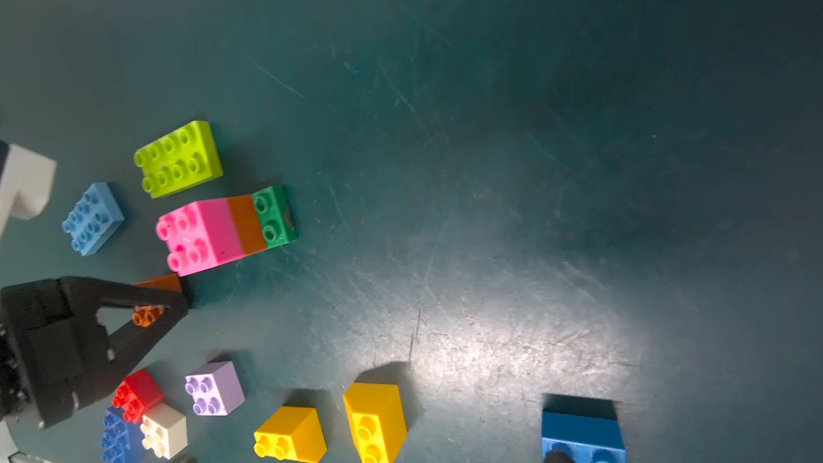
**Does nudging the yellow brick located at (374, 408) on its right side, as the camera sees it, move it farther or closer, relative to the pink brick located at (197, 229)?**
closer

**After mirroring the image top-to-bottom, which would appear higher, the lilac brick located at (214, 390) or the pink brick located at (197, 229)?**
the lilac brick

**If a tool sweeps the yellow brick located at (374, 408) leftward in the camera image, does the yellow brick located at (374, 408) get closer to the lilac brick located at (214, 390)?**
yes

